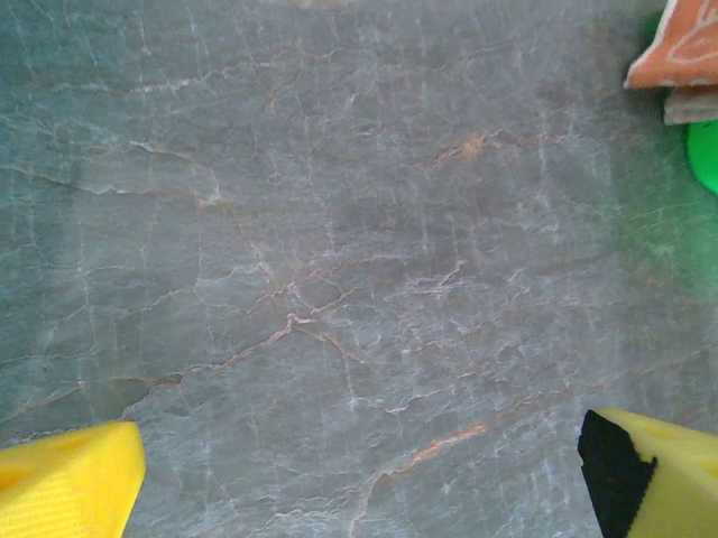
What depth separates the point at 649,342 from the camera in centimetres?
33.5

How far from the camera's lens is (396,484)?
23.1 cm

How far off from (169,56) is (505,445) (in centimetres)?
27.5

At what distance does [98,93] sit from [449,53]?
19.3 centimetres

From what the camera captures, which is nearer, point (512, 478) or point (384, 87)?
point (384, 87)

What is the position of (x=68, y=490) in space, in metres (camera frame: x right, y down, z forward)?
(-0.048, 0.037, 0.073)

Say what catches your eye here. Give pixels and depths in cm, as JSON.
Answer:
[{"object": "bare bench", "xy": [337, 223], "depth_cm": 22.5}]

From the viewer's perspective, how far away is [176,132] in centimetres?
19.3

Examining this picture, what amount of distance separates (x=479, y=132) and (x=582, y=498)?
9.86 inches

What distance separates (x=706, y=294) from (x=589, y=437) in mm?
381

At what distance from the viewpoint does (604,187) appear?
0.322 m

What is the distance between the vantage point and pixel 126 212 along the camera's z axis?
0.183 meters

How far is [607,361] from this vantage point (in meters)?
0.312

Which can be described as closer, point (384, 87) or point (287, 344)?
point (287, 344)

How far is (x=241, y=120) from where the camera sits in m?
0.206

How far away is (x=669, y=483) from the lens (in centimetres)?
6.8

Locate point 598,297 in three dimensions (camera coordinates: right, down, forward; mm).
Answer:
(174, 20, 312)

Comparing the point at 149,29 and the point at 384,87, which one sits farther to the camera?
the point at 384,87
